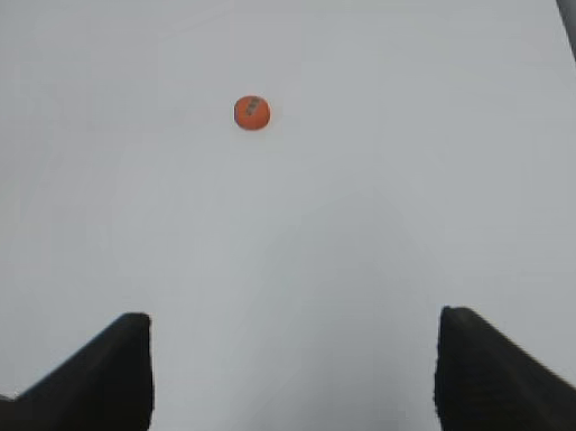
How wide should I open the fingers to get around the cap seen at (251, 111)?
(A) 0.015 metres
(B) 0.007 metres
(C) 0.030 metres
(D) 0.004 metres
C
